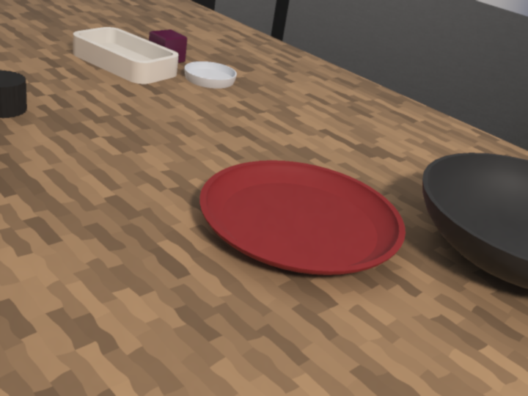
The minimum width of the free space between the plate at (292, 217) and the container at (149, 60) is 18.8 cm.
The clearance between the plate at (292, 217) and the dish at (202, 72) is 17.3 cm.
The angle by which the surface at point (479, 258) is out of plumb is 36 deg.
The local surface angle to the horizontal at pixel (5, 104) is 90 deg.
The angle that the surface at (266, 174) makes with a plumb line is 56 deg.
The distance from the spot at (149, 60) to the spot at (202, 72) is 6.5 cm.
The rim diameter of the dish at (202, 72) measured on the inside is 4.9 cm.
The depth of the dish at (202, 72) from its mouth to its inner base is 0.7 cm.
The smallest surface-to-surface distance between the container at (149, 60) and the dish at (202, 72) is 0.7 cm.
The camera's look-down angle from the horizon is 29 deg.
